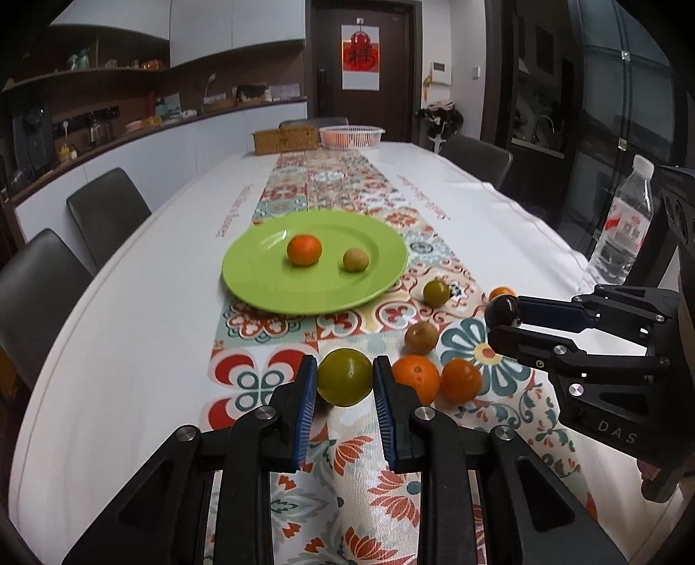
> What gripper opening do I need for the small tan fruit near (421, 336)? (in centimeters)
approx. 2.7 centimeters
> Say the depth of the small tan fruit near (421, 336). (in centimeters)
approx. 20.7 centimeters
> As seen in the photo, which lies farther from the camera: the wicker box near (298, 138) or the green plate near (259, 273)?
the wicker box
